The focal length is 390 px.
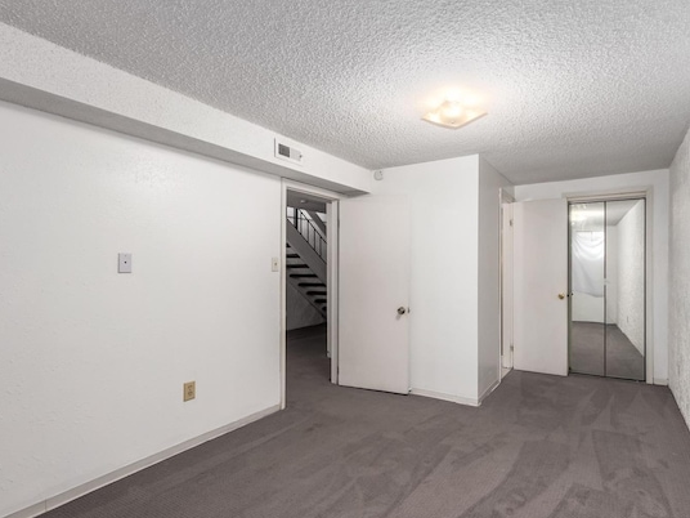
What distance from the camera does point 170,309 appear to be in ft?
8.66

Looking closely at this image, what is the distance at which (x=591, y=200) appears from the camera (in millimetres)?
4366

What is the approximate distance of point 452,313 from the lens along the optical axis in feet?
11.8

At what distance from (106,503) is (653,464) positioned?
3.18m

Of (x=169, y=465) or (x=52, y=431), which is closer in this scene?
(x=52, y=431)

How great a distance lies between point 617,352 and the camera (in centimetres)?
499

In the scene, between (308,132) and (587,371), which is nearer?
(308,132)

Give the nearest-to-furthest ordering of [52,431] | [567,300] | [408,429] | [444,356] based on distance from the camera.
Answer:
[52,431], [408,429], [444,356], [567,300]

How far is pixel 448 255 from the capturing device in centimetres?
364

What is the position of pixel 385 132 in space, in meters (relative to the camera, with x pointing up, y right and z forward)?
(0.96, 0.31, 2.96)

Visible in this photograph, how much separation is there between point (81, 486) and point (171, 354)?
2.65 feet

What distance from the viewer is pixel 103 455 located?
2.30 meters

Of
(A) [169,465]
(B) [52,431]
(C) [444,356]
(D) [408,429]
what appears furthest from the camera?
(C) [444,356]

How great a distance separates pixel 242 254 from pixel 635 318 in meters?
5.16

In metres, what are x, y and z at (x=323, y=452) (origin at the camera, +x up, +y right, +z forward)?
(-1.29, -0.14, 2.61)

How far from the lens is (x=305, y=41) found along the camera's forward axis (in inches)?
70.2

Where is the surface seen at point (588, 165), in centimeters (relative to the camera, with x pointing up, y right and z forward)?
(93, 244, 381)

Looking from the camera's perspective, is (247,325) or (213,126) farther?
(247,325)

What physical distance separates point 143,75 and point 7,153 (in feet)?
2.46

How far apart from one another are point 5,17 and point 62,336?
1.48m

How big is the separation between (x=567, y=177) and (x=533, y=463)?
10.5ft

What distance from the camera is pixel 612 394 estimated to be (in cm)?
362

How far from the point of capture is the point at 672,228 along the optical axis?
3565mm
